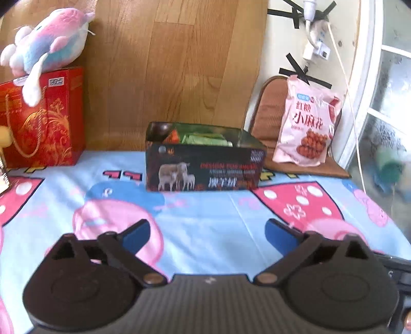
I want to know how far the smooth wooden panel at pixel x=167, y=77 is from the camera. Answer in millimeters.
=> The camera is 385 mm from the smooth wooden panel at pixel x=167, y=77.
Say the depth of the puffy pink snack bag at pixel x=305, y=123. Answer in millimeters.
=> Roughly 432 mm from the viewpoint.
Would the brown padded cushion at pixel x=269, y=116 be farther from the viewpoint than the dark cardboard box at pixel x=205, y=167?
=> Yes.
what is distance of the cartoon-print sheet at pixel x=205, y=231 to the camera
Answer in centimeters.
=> About 24.8 cm from the camera.
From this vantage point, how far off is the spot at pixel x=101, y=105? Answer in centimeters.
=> Close to 37.5 cm.
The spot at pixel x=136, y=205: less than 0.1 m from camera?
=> No.
